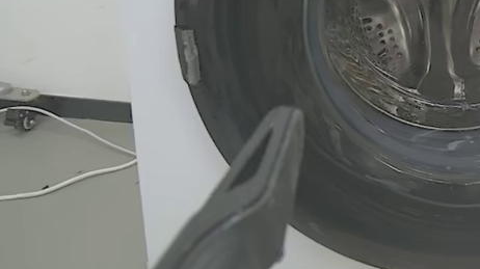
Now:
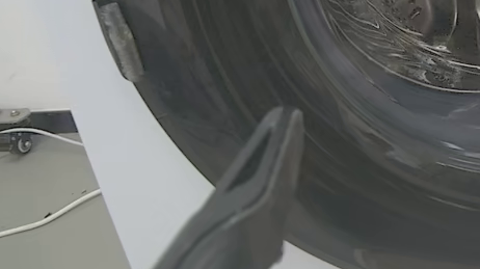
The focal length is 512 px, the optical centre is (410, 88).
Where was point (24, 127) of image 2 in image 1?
[32, 106]
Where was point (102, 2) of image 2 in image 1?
[182, 28]
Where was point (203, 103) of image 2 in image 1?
[234, 105]
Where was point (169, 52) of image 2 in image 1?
[219, 67]
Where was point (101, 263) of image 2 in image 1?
[91, 234]
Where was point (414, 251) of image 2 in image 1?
[366, 237]
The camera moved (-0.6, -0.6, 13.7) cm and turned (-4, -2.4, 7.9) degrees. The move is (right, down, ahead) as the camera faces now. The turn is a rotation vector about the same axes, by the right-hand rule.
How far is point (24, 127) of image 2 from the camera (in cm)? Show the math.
Match in image 1: (32, 106)
Lens distortion: too large to triangulate
Depth ~ 99.8 cm
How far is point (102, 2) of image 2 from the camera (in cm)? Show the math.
Match in image 1: (182, 28)
Lens distortion: small
Without the rotation = (182, 28) rotated by (4, 2.4, -7.9) degrees = (197, 23)
Disparity in x = 197 - 102 = 95 px
Pixels from centre = 197 - 410 = -213 px
Depth = (focal length * move right - pixels from centre * move ahead) / disparity = (512 * (-0.6) - (-213) * 13.7) / 95 = (-307.2 - (-2918.1)) / 95 = 2610.9 / 95 = 27.5 cm
